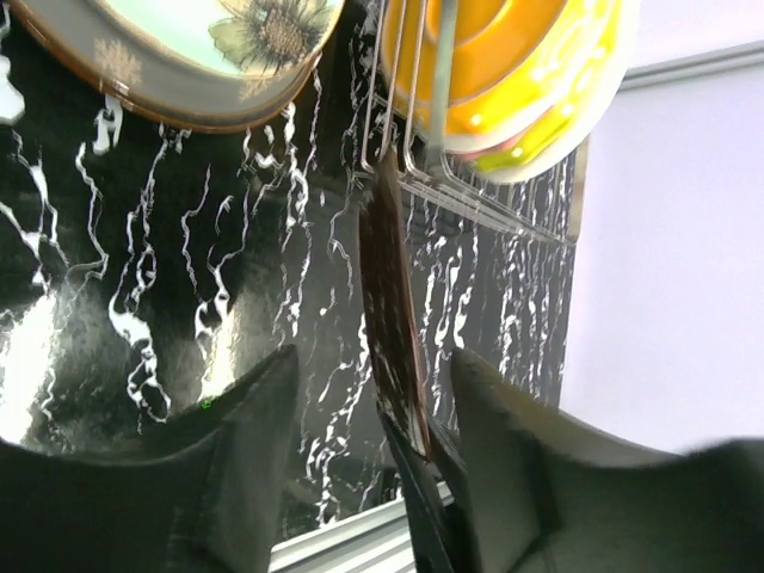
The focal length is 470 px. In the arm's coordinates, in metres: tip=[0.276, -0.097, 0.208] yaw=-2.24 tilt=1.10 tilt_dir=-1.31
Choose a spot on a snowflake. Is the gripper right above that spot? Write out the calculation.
Snowflake: pixel (115, 60)
Spot straight below the gripper: (123, 304)
Error right in the picture: about -0.014 m
Error up in the picture: about 0.129 m
Picture right, in the arm's axes = (cos(yaw), sin(yaw)) = (cos(-2.24), sin(-2.24)) = (-0.620, -0.784)
Picture up, in the arm's axes = (-sin(yaw), cos(yaw)) = (0.784, -0.620)
Move = error right * picture right + error up * picture up = -0.014 * (-0.620, -0.784) + 0.129 * (0.784, -0.620) = (0.110, -0.069) m
Goal = tip + move = (0.276, -0.097) + (0.110, -0.069) = (0.386, -0.166) m
Distance to move = sqrt(0.110^2 + (-0.069)^2) = 0.130 m
Lined up (within 0.02 m)? 0.130 >= 0.02, so no
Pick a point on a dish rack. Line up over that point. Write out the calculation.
Dish rack: pixel (433, 176)
Spot straight below the gripper: (123, 304)
Error right in the picture: about 0.182 m
Error up in the picture: about 0.091 m
Picture right, in the arm's axes = (cos(yaw), sin(yaw)) = (cos(-2.24), sin(-2.24)) = (-0.620, -0.784)
Picture up, in the arm's axes = (-sin(yaw), cos(yaw)) = (0.784, -0.620)
Move = error right * picture right + error up * picture up = 0.182 * (-0.620, -0.784) + 0.091 * (0.784, -0.620) = (-0.041, -0.199) m
Goal = tip + move = (0.276, -0.097) + (-0.041, -0.199) = (0.235, -0.296) m
Distance to move = sqrt((-0.041)^2 + (-0.199)^2) = 0.203 m
Lined up before moving (within 0.02 m)? 0.203 >= 0.02, so no
